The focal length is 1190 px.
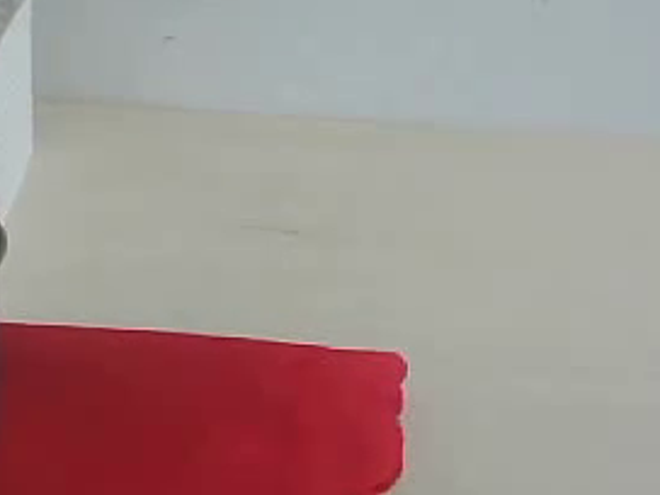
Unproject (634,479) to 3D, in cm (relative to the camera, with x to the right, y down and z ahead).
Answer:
(11.1, 8.5, 43.2)

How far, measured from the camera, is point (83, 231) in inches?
22.71

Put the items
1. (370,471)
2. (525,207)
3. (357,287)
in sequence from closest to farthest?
1. (370,471)
2. (357,287)
3. (525,207)

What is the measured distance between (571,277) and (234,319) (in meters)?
0.16

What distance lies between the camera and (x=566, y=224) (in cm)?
59.9

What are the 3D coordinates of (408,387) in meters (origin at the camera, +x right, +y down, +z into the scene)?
(0.032, 0.056, 0.477)

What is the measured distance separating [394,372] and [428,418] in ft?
0.08

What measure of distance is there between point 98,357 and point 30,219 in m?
0.15

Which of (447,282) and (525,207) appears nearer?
(447,282)

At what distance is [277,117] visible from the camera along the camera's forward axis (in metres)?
0.70

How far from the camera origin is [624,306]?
533 mm

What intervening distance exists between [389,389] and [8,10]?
31.5 cm

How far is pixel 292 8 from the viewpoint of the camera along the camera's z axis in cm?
67.2

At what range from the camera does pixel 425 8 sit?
0.66m

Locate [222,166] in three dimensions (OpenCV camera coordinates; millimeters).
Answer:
(-58, -44, 644)

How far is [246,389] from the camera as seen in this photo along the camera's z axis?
0.44m

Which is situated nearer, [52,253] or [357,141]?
[52,253]

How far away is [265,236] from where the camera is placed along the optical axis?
22.84 inches

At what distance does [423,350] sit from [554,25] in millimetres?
248

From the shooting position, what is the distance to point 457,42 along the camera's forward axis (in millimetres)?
673

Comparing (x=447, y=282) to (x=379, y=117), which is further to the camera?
(x=379, y=117)

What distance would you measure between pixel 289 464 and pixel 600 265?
0.712 ft

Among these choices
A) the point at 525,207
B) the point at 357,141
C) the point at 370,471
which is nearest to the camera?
the point at 370,471
